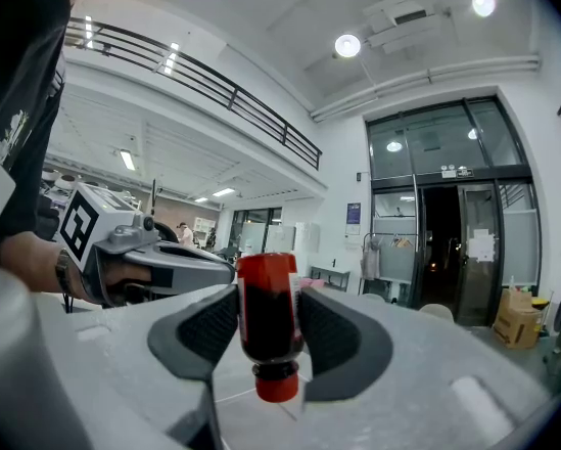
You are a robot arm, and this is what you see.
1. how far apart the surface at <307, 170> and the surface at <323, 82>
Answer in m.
3.26m.
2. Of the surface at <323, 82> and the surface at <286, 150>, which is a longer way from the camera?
The surface at <323, 82>.
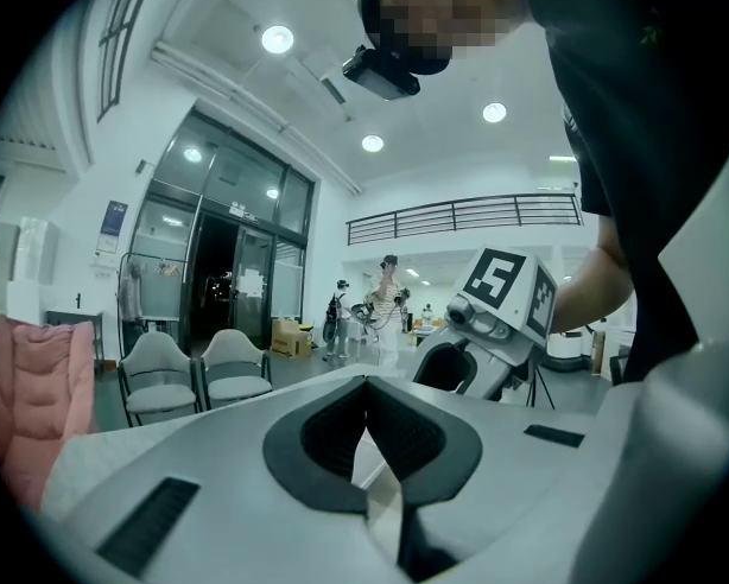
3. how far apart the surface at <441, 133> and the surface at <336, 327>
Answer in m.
5.85m.
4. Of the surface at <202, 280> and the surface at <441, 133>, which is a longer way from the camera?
The surface at <441, 133>.
